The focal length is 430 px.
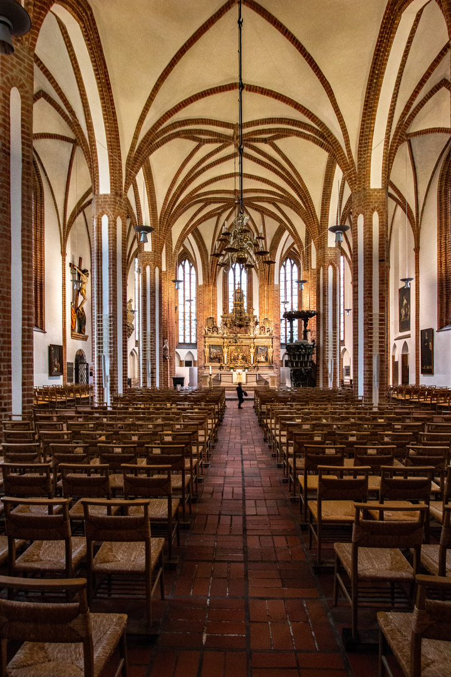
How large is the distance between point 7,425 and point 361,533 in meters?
5.56

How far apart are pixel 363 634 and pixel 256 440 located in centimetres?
746

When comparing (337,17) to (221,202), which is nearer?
(337,17)

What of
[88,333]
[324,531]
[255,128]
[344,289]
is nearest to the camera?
[324,531]

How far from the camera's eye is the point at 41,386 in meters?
18.8

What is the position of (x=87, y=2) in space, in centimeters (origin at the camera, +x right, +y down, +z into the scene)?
(-345, -837, 1077)

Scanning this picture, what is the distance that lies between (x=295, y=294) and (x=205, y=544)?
32966 millimetres

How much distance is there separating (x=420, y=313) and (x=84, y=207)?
17.9 metres

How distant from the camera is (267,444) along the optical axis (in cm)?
959

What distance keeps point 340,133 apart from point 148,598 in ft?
49.7

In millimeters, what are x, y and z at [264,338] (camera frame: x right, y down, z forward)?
(3010, 24, 33719)

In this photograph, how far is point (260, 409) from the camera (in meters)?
13.5

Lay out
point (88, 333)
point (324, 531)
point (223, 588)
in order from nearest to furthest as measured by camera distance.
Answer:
point (223, 588), point (324, 531), point (88, 333)

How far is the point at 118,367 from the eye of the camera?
13992 millimetres

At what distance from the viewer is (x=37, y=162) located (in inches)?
736

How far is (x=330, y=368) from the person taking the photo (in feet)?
70.8

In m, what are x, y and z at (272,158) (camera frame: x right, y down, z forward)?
(2.21, -8.50, 20.44)

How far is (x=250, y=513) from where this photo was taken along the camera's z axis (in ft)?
16.5

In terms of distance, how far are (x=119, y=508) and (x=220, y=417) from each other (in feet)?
34.6

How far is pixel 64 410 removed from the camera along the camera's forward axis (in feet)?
34.1

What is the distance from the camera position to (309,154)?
1947 centimetres

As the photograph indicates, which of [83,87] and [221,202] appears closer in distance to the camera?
[83,87]

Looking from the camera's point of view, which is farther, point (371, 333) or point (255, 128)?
point (255, 128)
